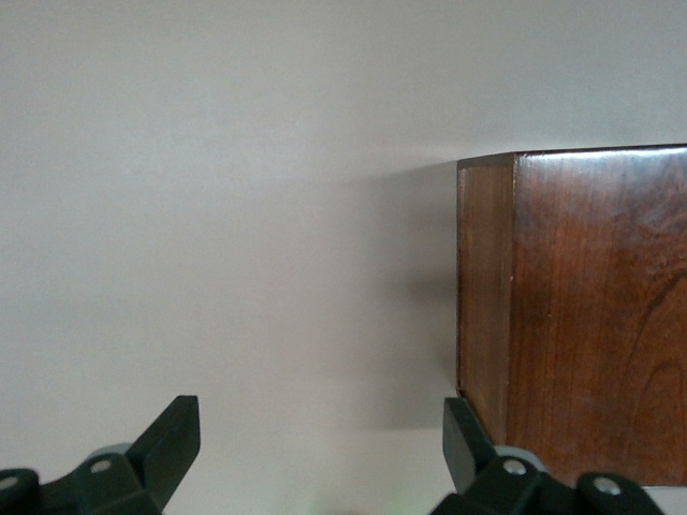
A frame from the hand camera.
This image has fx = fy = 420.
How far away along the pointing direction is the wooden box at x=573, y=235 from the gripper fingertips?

I'd say 8.6 in.

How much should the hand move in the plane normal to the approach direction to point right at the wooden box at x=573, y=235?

You'd move 8.5 in to the right and 2.7 in up.

